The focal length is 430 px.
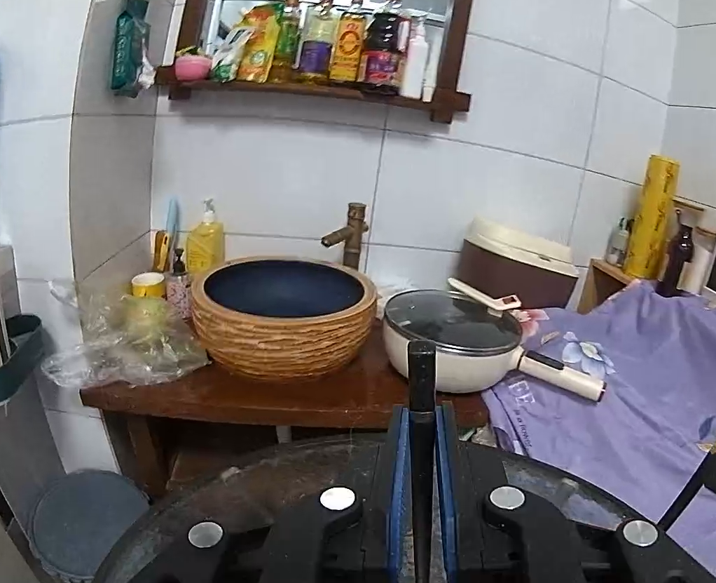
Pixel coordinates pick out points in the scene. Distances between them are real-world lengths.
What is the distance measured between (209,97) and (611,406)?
3.698ft

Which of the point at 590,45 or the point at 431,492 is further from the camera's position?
the point at 590,45

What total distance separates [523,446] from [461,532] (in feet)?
2.49

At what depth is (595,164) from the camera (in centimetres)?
107.6

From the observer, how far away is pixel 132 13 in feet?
2.04

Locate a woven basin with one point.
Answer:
(284,317)

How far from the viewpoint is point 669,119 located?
1.01 metres

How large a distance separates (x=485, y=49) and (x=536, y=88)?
178mm

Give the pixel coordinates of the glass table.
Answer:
[258, 499]

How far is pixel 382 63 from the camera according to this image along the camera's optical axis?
0.84m

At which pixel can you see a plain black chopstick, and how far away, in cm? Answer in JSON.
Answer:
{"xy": [422, 380], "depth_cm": 11.3}

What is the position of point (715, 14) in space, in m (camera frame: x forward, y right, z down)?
(0.735, 1.011, -0.860)

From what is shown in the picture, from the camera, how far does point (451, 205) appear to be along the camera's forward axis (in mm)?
1093

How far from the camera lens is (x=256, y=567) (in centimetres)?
6.6

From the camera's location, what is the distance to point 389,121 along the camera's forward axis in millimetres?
1004

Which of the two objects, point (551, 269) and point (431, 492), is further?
point (551, 269)

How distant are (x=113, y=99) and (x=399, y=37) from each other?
62.2cm

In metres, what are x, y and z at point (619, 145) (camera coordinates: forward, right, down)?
(1.059, 0.764, -0.449)

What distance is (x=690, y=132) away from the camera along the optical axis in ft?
3.05

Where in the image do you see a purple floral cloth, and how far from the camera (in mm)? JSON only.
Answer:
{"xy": [671, 394], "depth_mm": 709}

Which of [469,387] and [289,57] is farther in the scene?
[289,57]

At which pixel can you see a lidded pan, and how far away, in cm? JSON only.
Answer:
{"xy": [457, 345], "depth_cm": 73.8}

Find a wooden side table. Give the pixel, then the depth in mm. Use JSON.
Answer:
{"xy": [286, 394], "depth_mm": 754}
